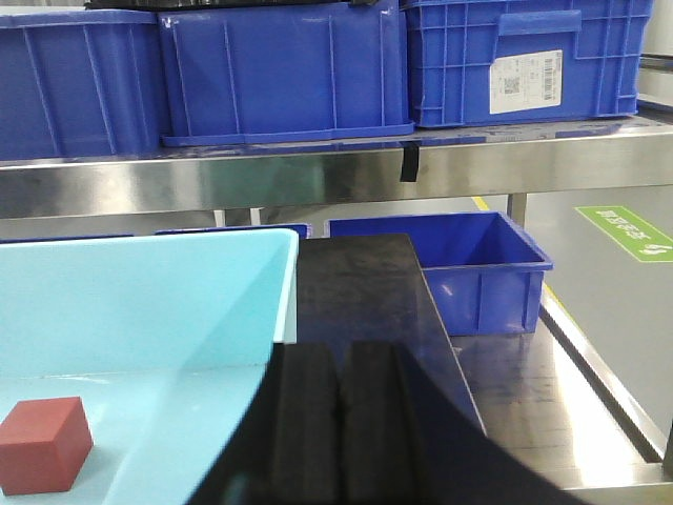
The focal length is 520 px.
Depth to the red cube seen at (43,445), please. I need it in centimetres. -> 26.5
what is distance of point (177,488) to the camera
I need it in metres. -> 0.274
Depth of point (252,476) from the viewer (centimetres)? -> 7.5
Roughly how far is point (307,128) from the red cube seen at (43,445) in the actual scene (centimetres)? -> 54.7
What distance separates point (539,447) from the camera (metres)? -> 0.859
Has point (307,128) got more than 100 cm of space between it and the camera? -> Nope.
